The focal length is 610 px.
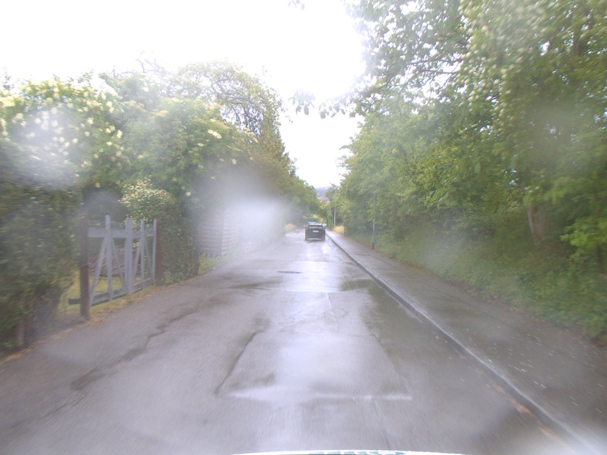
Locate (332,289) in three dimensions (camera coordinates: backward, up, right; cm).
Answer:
(-1502, -145, 71)

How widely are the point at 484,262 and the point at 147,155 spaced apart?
27.4ft

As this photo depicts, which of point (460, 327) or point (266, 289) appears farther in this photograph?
point (266, 289)

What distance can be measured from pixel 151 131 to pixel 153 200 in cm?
203

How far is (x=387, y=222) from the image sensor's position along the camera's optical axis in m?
32.0

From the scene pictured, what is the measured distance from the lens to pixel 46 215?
24.4ft

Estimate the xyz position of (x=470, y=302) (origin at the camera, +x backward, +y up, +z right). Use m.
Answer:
(-11.35, -1.33, 3.12)

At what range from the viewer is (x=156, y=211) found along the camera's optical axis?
1380 cm

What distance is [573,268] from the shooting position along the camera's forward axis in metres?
9.66

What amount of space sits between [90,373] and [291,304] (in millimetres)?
5841

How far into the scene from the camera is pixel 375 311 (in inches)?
432

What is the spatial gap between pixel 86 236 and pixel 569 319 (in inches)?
273

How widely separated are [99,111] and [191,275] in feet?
15.4

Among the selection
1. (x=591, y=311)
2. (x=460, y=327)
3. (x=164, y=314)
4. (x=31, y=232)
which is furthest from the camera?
(x=164, y=314)

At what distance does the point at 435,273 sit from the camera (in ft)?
57.8

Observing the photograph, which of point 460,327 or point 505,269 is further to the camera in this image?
point 505,269

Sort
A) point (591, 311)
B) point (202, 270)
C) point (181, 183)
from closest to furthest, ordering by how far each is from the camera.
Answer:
point (591, 311)
point (181, 183)
point (202, 270)

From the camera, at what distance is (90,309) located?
9174 mm

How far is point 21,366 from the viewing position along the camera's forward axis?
641 centimetres

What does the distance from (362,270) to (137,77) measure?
9209mm

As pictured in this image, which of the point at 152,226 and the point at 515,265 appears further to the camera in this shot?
the point at 152,226

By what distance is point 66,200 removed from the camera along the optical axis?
319 inches

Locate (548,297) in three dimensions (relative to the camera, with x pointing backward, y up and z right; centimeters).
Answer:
(-947, -105, 382)
